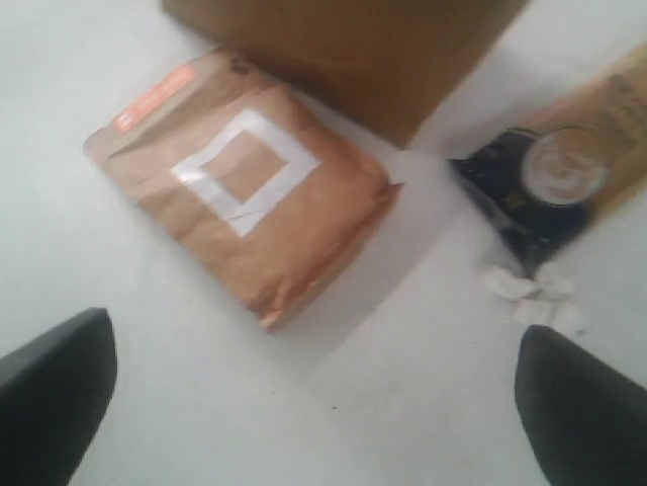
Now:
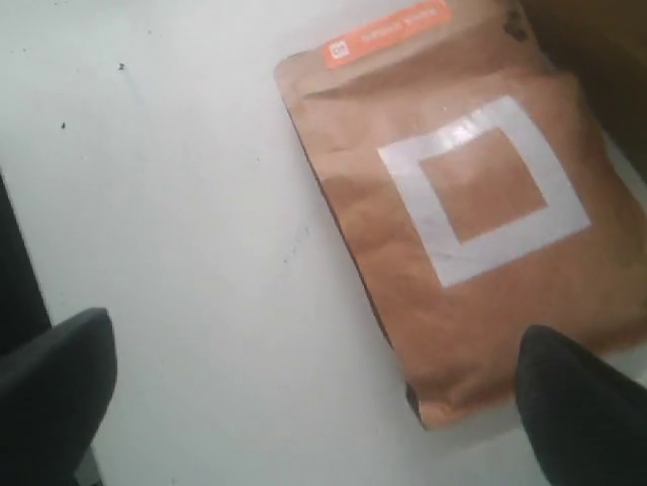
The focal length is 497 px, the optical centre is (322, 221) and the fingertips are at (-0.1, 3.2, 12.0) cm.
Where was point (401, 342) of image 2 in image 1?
[231, 284]
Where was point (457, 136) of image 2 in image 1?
[220, 143]
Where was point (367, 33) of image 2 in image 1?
[141, 103]
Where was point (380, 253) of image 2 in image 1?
[194, 233]
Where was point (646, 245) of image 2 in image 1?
[360, 163]
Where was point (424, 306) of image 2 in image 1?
[234, 255]
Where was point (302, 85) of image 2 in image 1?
[105, 150]
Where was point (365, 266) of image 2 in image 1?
[187, 247]
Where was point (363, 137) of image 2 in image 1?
[157, 167]
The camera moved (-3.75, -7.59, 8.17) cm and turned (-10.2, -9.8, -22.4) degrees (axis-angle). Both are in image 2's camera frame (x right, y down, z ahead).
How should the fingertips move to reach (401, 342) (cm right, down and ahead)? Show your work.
In image 1: (231, 284)
Lens distortion: small
Without the rotation = (231, 284) rotated by (10.2, 9.8, 22.4) degrees = (315, 174)
Parallax in y = 174 - 342 = -168 px
Pixels from centre = 174 - 221 = -47 px
Depth = (focal length * move down - pixels from centre * move ahead) / parallax = (497 * (-7.59) - (-47) * 8.17) / (-168) = (-3772.23 - (-383.99)) / (-168) = -3388.24 / (-168) = 20.2 cm
Right of the camera = (x - centre x) * depth / focal length = (401 - 322) * 20.2 / 497 = 3.2 cm
Down from the camera = (y - centre y) * depth / focal length = (342 - 221) * 20.2 / 497 = 4.9 cm
From the fingertips = (right, down, depth) - fingertips = (3.2, 4.9, 20.2) - (-0.1, 3.2, 12.0) = (3.3, 1.7, 8.2) cm
Between the fingers? no
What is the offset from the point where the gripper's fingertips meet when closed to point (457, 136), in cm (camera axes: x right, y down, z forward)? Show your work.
In image 1: (220, 143)
Lens distortion: small
Without the rotation = (220, 143) rotated by (10.2, 9.8, 22.4) degrees = (358, 34)
Parallax in y = 34 - 136 = -102 px
Pixels from centre = 34 - 221 = -187 px
Depth = (focal length * move down - pixels from centre * move ahead) / parallax = (497 * (-7.59) - (-187) * 8.17) / (-102) = (-3772.23 - (-1527.79)) / (-102) = -2244.44 / (-102) = 22.0 cm
Right of the camera = (x - centre x) * depth / focal length = (457 - 322) * 22.0 / 497 = 6.0 cm
Down from the camera = (y - centre y) * depth / focal length = (136 - 221) * 22.0 / 497 = -3.8 cm
From the fingertips = (right, down, depth) - fingertips = (6.0, -3.8, 22.0) - (-0.1, 3.2, 12.0) = (6.1, -7.0, 10.0) cm
Between the fingers? no
